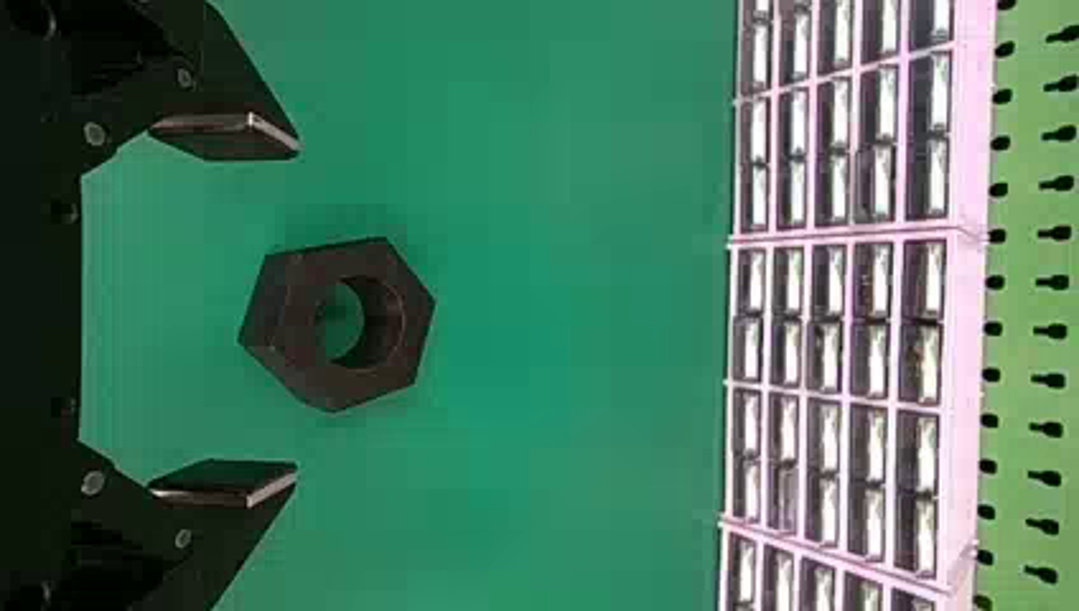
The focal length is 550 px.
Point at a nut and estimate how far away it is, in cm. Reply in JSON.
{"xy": [347, 380], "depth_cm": 28.7}
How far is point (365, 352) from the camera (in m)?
0.32
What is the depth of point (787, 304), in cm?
59.4
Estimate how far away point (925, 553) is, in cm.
50.4
